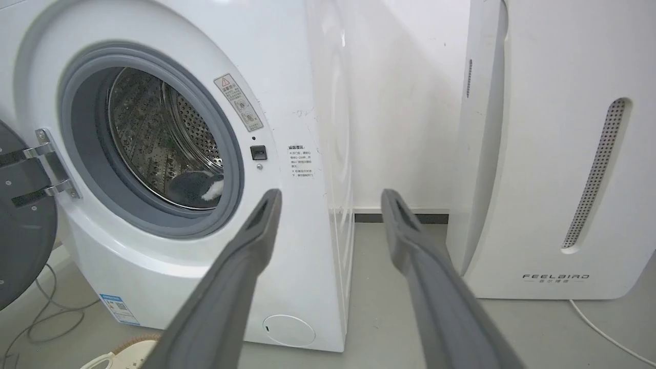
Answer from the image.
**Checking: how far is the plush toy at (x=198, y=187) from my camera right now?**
Somewhere near 58.6 centimetres.

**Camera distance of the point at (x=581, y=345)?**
The camera is 50.6 centimetres from the point at (x=581, y=345).

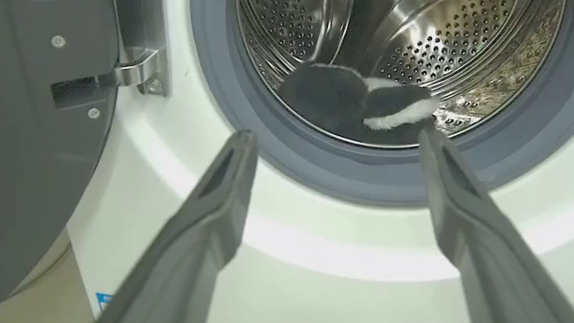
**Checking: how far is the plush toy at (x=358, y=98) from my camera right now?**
Somewhere near 48.4 centimetres.

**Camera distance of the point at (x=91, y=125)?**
The camera is 31.6 centimetres from the point at (x=91, y=125).

